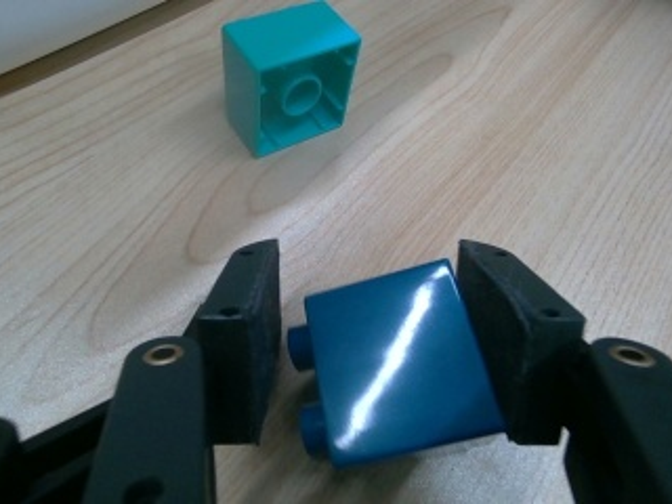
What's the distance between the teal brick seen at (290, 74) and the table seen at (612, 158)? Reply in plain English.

Estimated: 4.6 inches.

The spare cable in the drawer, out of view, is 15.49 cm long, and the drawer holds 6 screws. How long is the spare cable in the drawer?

The spare cable is 15.49 cm long.

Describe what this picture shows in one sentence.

A black gripper has a dark blue toy brick between its fingers above a light wood-grain surface, with a teal brick lying on its side farther away.

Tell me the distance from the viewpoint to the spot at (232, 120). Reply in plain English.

Somewhere near 5.4 inches.

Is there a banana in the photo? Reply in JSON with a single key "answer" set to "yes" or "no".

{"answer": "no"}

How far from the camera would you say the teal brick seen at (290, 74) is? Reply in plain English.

Its depth is about 4.6 inches.

